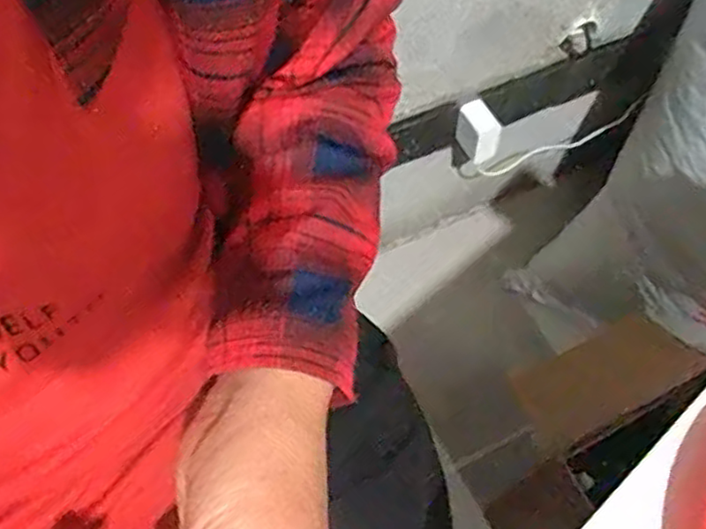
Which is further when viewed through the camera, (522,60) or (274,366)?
(522,60)

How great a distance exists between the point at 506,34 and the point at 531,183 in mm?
337

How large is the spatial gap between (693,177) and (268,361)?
0.590 metres

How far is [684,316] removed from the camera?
2.543 ft

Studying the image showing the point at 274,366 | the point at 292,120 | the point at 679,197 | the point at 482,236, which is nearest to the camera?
the point at 274,366

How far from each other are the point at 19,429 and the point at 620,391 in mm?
737

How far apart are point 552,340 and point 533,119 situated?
29.0 cm

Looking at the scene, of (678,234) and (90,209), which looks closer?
(90,209)

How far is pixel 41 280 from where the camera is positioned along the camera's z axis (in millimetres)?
223

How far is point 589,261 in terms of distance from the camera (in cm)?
86.3

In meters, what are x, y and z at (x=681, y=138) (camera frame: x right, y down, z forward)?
(0.334, -0.128, 0.706)

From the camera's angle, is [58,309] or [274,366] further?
[274,366]

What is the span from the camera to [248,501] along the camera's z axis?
230mm

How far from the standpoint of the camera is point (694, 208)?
2.385 feet

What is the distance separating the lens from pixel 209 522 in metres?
0.227

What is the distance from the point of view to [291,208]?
305 millimetres

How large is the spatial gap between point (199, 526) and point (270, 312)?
0.275 ft

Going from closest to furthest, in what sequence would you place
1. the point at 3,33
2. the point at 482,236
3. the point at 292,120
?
the point at 3,33, the point at 292,120, the point at 482,236

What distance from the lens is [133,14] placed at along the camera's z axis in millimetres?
191

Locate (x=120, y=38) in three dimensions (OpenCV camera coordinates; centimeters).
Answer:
(-6.4, -6.3, 19.3)

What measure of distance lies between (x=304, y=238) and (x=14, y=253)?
4.63 inches

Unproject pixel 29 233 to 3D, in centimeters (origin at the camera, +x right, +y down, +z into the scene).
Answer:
(-9.9, -1.0, 21.4)

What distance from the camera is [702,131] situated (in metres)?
0.681
